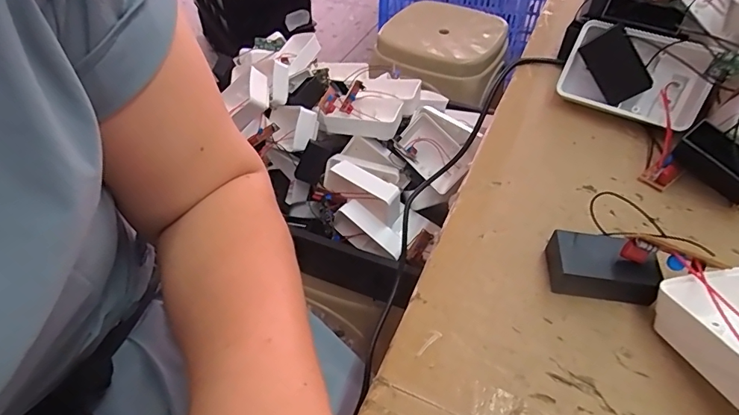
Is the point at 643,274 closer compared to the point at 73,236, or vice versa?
the point at 73,236

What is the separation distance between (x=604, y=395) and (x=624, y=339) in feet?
0.11

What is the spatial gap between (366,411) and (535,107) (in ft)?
0.86

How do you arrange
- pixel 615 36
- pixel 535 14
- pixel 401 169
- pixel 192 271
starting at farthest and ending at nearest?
1. pixel 535 14
2. pixel 401 169
3. pixel 615 36
4. pixel 192 271

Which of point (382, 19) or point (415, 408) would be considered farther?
point (382, 19)

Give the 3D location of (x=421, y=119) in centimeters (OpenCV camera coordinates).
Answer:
(6.3, -10.7, 54.3)

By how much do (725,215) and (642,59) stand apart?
0.12 meters

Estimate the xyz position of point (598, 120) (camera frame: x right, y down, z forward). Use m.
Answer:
(0.169, -0.064, 0.331)

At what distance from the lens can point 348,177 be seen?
0.51m

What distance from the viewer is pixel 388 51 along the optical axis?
3.436ft

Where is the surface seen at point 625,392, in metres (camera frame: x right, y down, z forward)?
(0.111, 0.080, 0.195)

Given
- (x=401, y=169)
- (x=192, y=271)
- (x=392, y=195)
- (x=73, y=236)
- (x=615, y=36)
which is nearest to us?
(x=73, y=236)

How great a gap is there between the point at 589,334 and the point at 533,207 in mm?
83

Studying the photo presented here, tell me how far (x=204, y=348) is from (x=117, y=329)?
129mm

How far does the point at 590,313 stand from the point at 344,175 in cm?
33.4

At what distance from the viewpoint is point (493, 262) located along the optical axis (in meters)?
0.24

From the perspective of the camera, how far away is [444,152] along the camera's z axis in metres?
0.54

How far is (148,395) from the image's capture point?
28.4 centimetres

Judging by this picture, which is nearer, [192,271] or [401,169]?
[192,271]

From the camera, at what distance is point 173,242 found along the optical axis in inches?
9.31

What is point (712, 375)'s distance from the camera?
0.18 meters

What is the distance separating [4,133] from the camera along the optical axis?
15.0 centimetres

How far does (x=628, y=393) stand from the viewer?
0.638ft
